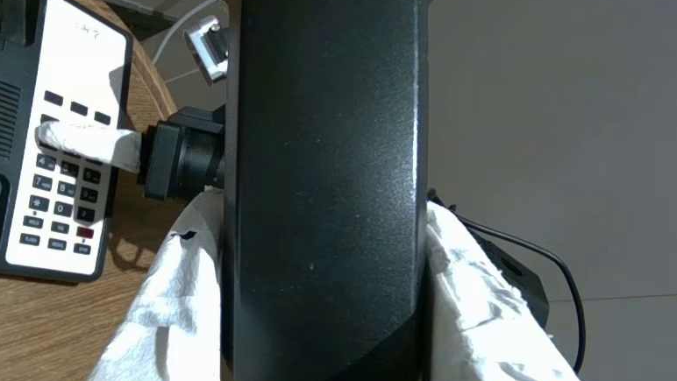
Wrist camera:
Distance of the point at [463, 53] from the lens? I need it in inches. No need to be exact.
36 inches
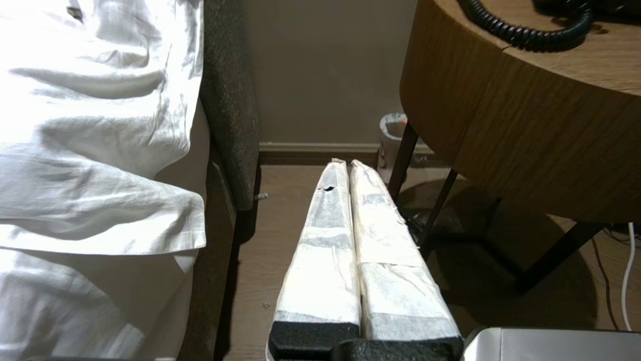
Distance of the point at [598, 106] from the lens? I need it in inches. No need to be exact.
12 inches
